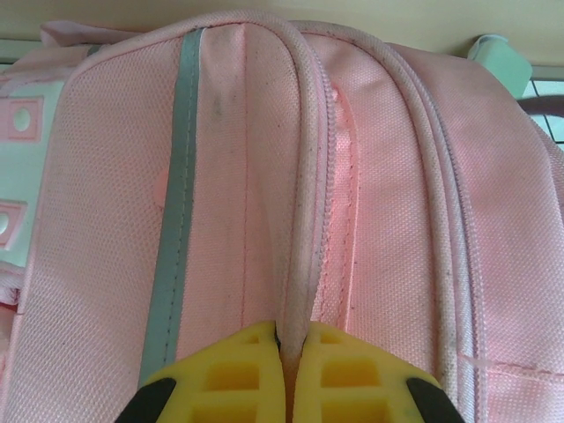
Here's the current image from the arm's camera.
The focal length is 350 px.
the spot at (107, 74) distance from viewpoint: 14.5 centimeters
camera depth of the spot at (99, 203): 13.7 centimeters
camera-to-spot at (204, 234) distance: 12.6 centimeters
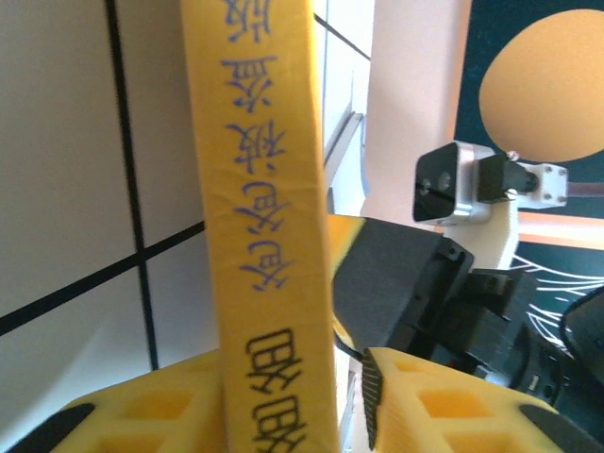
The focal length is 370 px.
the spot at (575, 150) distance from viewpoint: 46.8 centimeters
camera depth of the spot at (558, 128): 46.7 centimeters
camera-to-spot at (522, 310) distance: 14.9 centimeters
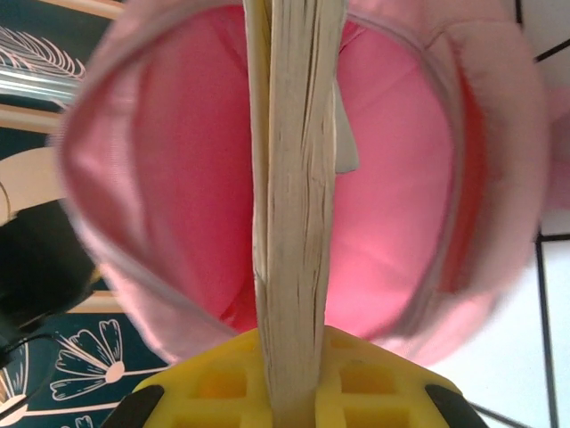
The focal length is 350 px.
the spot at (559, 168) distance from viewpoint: 17.9 centimeters
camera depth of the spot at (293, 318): 6.3 centimeters
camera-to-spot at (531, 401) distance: 18.2 centimeters
